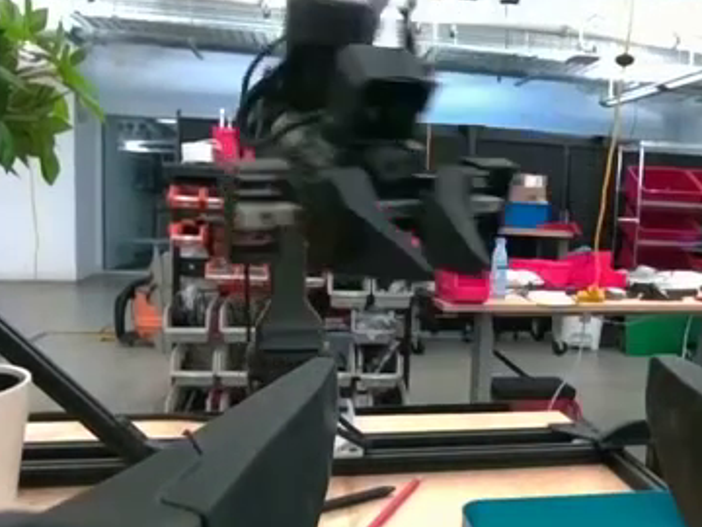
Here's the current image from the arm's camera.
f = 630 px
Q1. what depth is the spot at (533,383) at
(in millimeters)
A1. 2951 millimeters

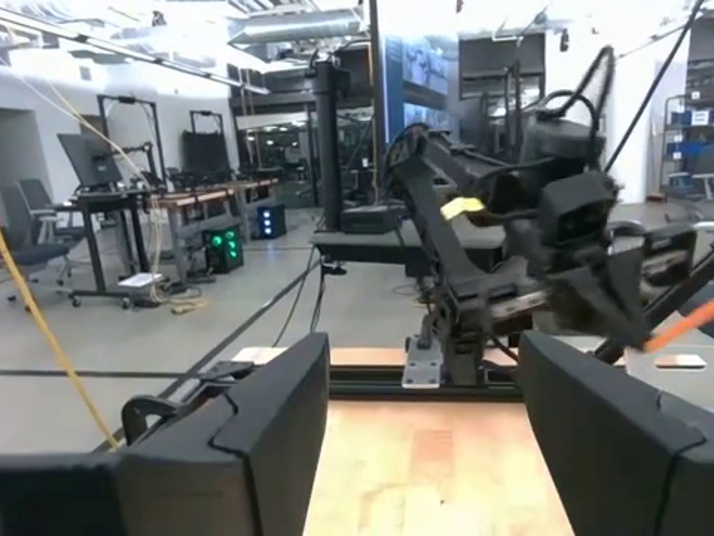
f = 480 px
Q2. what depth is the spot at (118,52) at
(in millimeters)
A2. 5112 millimeters

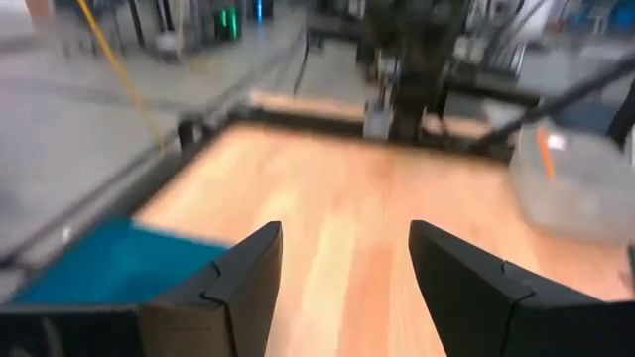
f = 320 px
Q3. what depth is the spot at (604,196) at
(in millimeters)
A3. 405 millimeters

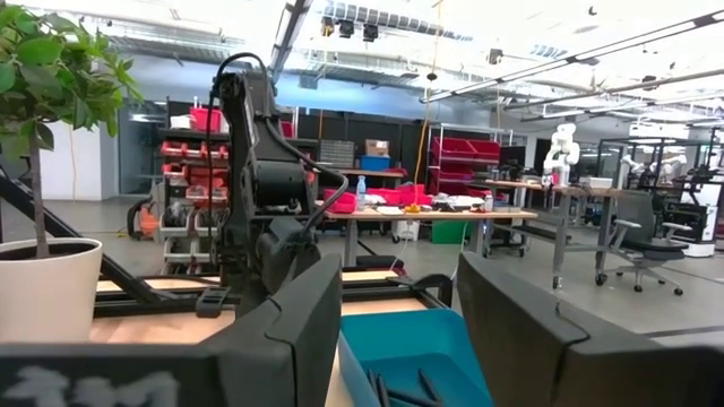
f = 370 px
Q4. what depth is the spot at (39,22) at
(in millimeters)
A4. 434 millimeters

